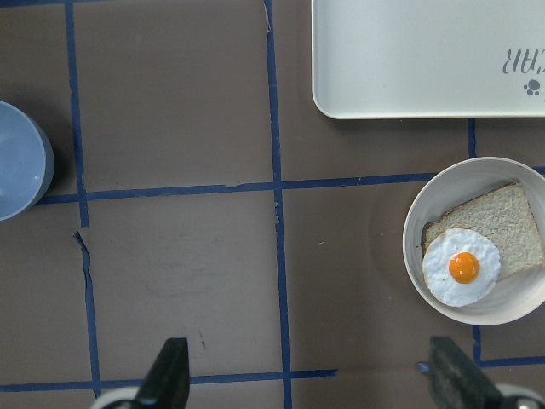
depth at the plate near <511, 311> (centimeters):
47.6
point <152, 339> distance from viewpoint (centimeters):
49.7
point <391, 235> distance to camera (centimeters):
49.0
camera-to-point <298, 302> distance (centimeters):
49.4
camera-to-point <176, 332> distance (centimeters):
49.6
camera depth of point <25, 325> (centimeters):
49.6
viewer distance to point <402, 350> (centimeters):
49.7
